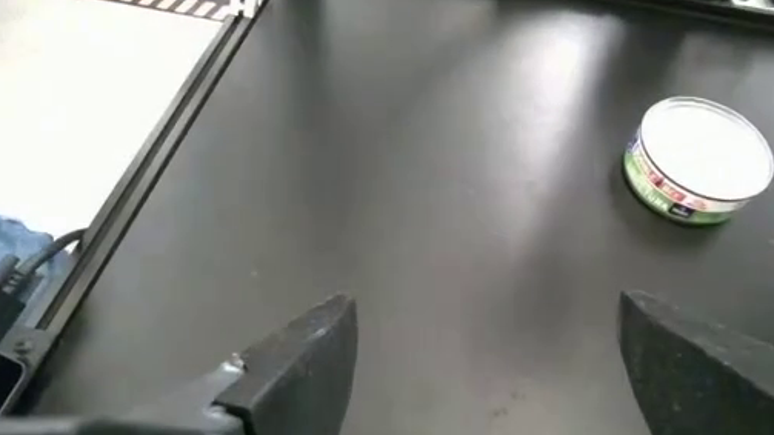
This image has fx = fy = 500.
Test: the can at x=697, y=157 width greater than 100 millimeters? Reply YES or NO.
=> NO
